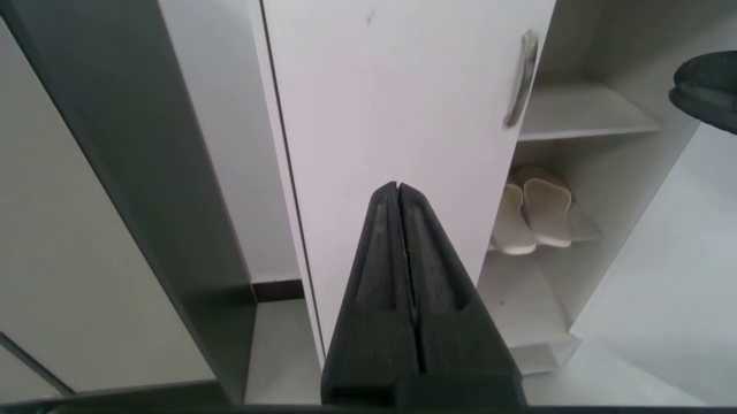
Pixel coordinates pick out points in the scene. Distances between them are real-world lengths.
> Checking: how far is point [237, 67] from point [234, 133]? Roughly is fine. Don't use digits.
one hundred eighteen millimetres
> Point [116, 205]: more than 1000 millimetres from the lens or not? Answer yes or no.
no
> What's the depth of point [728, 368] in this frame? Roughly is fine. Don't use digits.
five hundred seventy-one millimetres
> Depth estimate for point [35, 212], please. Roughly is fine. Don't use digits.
four hundred two millimetres
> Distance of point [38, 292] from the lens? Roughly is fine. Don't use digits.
four hundred seventy-eight millimetres
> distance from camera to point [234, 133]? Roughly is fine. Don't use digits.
six hundred fifty-five millimetres
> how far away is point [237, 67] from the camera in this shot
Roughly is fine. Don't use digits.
five hundred eighty-seven millimetres
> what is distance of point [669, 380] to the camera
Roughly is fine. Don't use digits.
six hundred thirty-four millimetres
